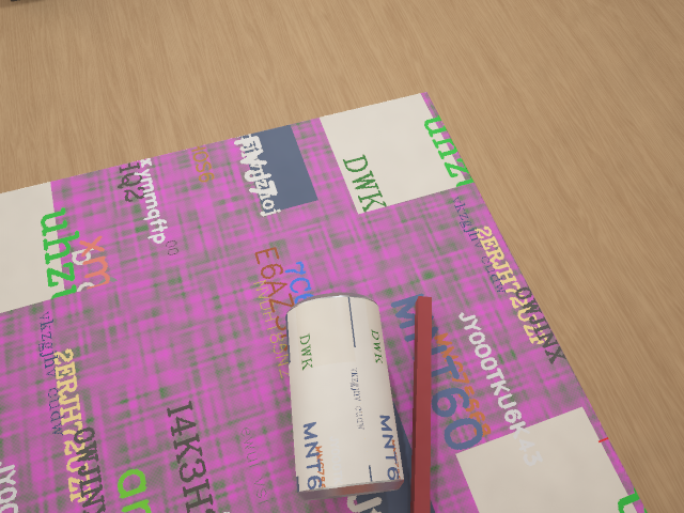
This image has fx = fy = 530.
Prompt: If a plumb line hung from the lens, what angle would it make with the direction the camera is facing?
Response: about 26°

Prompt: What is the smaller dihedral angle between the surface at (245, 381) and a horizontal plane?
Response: about 0°

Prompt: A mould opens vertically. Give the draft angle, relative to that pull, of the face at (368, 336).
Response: about 52°

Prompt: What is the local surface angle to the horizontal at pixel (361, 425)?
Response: about 15°

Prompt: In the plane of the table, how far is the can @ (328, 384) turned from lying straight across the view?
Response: about 84°

